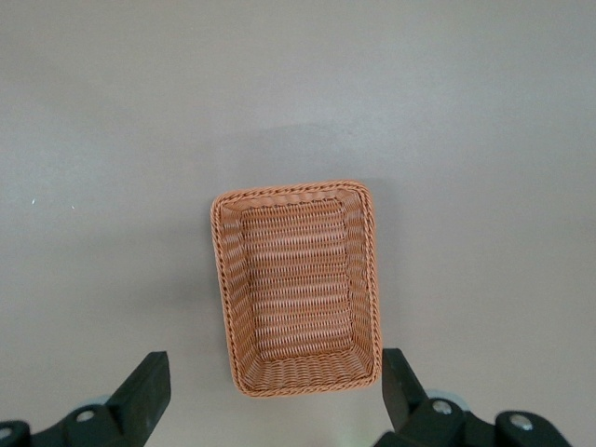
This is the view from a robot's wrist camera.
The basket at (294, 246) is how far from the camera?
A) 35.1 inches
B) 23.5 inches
B

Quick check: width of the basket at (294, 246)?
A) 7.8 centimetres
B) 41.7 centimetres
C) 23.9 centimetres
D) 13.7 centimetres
C

